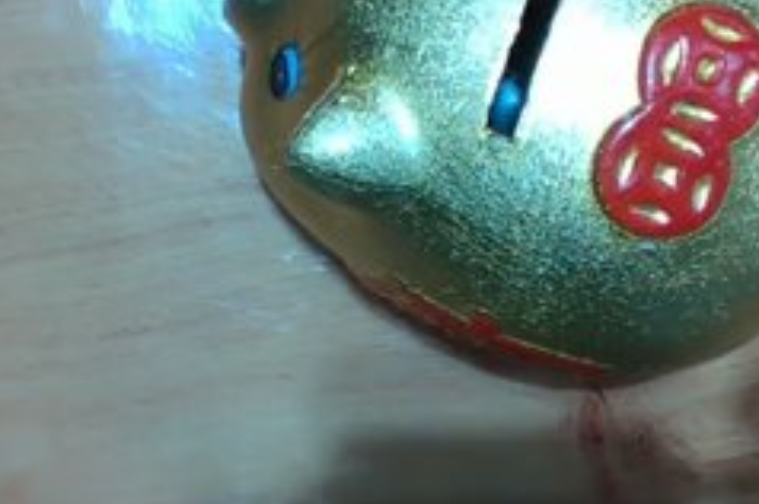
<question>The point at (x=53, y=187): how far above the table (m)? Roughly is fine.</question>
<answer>0.00 m.</answer>
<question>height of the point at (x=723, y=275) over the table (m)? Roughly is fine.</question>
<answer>0.11 m.</answer>
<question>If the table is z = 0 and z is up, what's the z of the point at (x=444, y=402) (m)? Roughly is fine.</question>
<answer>0.00 m.</answer>
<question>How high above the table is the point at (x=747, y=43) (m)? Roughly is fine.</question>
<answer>0.12 m.</answer>
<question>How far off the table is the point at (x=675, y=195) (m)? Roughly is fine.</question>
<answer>0.12 m.</answer>
